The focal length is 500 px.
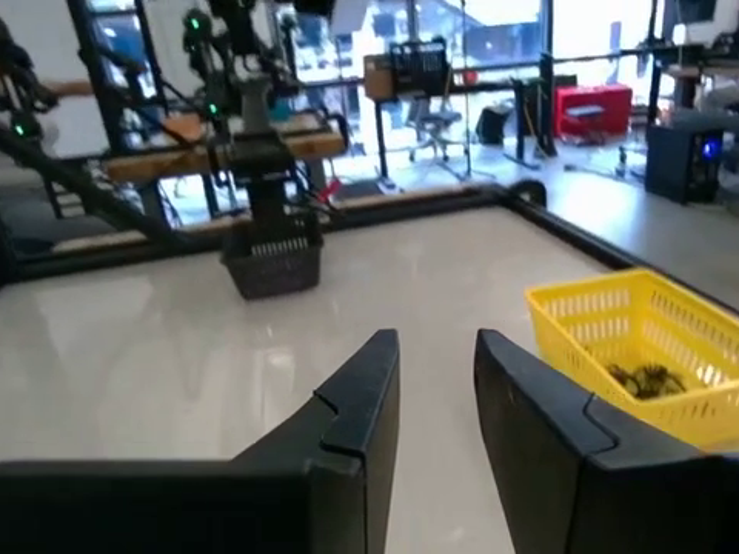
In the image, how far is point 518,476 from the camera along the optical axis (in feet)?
0.262

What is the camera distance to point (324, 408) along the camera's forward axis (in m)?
0.072

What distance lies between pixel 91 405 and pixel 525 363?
0.437m

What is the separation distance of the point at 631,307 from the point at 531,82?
3.457 meters

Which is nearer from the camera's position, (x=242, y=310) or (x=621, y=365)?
(x=621, y=365)

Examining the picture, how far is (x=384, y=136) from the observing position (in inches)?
130.41

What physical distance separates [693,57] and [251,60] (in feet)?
9.905

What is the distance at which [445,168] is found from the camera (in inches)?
134.87

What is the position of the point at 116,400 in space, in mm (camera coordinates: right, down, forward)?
(-211, 104, 430)

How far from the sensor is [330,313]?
53.8 cm

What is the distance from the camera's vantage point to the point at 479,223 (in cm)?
76.6

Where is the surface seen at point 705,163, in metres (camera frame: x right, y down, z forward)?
(2.086, -0.703, 2.960)

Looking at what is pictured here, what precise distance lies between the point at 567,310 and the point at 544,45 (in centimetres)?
359.3

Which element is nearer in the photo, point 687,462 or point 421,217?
point 687,462

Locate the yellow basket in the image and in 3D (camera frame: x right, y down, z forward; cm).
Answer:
(665, 362), at (22.9, 6.6, 37.1)

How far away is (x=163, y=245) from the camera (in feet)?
2.535

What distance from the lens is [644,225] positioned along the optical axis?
2697 millimetres

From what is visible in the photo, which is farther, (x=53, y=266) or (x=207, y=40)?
(x=53, y=266)
